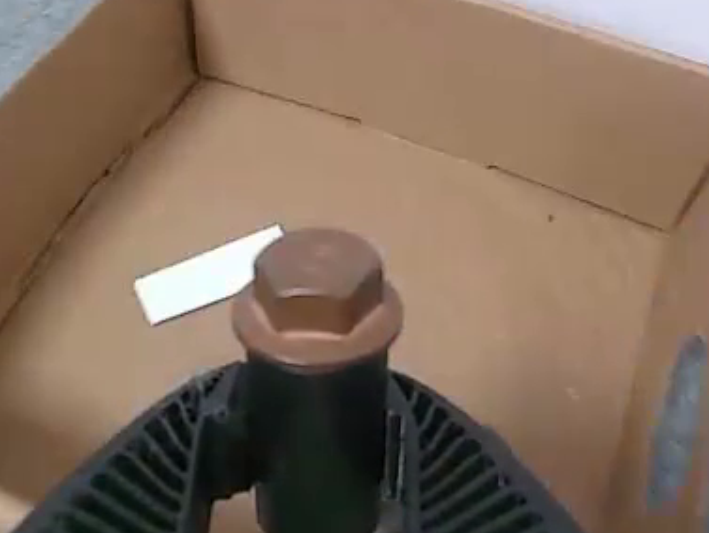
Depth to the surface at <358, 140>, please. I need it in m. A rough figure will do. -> about 0.31m
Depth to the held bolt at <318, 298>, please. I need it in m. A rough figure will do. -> about 0.10m
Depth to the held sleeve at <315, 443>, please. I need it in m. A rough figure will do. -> about 0.11m
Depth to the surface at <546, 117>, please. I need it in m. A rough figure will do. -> about 0.28m
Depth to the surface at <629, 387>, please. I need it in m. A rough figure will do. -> about 0.26m
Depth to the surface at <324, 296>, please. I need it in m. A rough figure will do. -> about 0.10m
